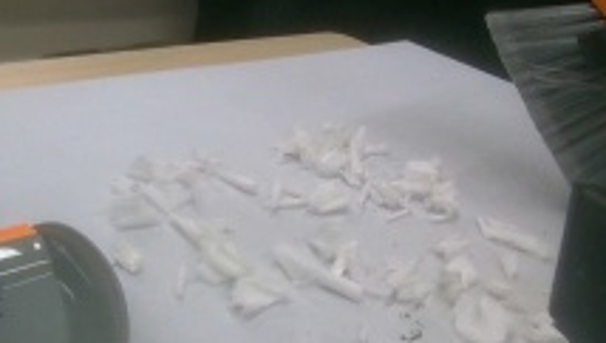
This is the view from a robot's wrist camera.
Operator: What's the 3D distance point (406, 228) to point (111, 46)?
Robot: 59.9 in
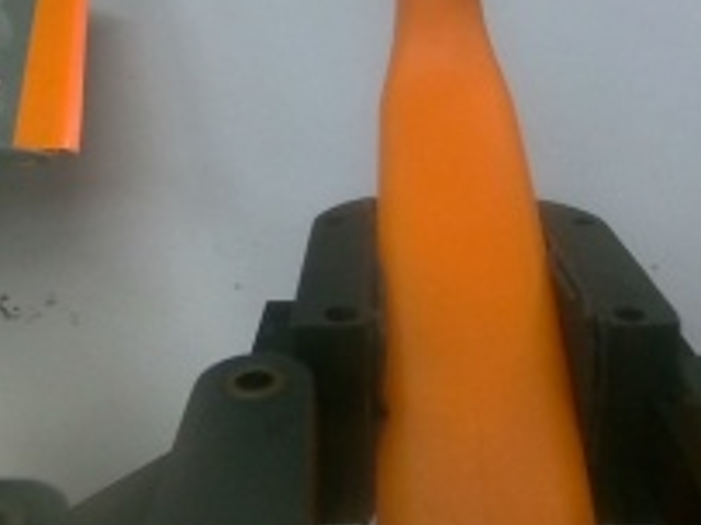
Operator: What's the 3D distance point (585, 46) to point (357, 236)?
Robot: 8.6 in
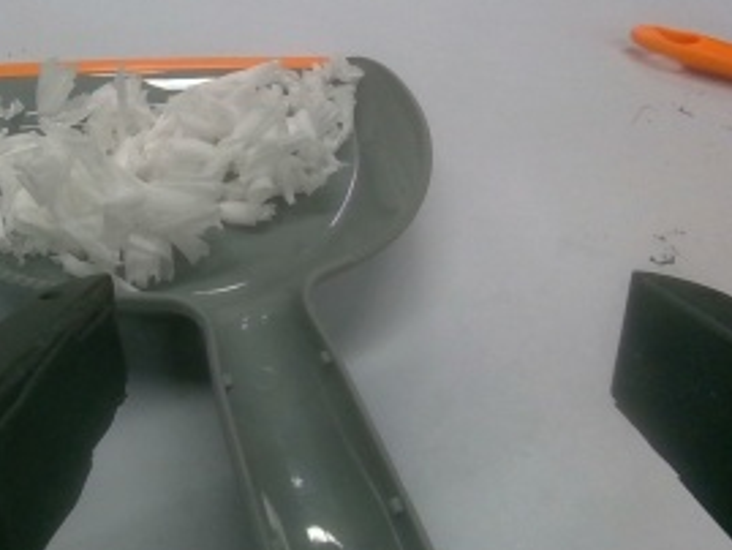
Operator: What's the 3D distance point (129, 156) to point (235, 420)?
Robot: 3.6 in
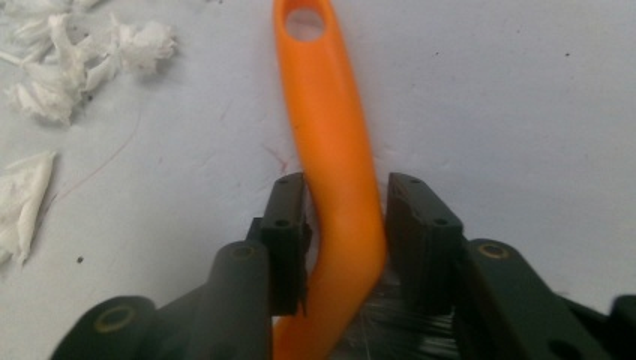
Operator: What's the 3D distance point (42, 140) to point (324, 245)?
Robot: 4.7 in
